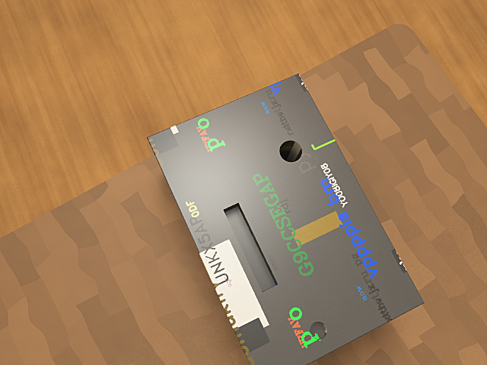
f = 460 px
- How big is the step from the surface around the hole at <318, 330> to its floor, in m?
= 0.004
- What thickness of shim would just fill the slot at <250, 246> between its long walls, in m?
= 0.010
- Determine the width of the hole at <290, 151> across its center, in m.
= 0.014
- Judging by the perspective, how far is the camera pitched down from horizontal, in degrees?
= 76
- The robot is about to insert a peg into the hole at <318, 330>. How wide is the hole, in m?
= 0.009
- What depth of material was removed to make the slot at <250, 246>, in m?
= 0.011
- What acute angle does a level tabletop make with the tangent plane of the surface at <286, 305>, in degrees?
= 0
